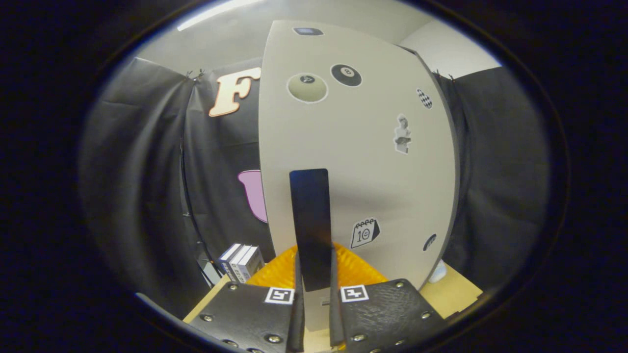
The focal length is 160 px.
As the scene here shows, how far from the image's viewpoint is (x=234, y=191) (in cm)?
67.4

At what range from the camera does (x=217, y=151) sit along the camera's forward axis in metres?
0.648

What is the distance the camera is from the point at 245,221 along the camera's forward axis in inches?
27.32

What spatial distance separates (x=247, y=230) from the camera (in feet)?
2.299

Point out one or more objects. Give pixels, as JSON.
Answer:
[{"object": "light wooden tabletop", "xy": [456, 289]}, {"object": "tall dark handle", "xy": [310, 225]}, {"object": "pale beige cabinet door", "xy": [357, 161]}]

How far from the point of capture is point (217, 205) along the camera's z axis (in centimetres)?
68.3

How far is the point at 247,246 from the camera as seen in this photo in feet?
1.815

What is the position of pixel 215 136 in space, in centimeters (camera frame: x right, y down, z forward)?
(-49.9, -25.8, 63.7)

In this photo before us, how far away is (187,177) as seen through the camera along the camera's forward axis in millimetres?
653

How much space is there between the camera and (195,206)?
2.213 feet

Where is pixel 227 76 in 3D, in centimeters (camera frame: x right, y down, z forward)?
(-50.1, -67.5, 58.7)

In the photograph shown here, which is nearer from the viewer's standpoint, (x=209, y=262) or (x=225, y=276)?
(x=225, y=276)

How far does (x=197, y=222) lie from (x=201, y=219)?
0.045 m

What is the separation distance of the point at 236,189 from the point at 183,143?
1.521ft

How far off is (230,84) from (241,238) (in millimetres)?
929

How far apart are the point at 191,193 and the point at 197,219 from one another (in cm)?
16.4

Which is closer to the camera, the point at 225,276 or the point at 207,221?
the point at 225,276
